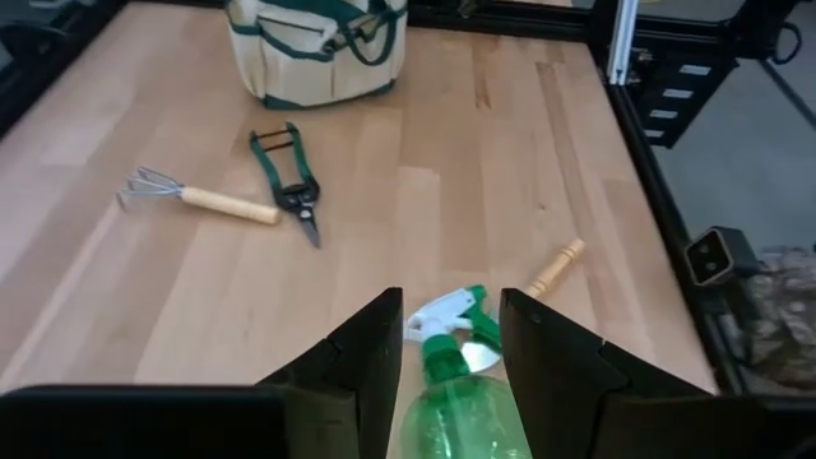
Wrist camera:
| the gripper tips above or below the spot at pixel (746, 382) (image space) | above |
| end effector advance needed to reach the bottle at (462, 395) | 13 cm |
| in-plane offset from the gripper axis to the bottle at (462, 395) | 2 cm to the right / 14 cm down |
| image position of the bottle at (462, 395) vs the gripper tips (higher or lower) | lower |
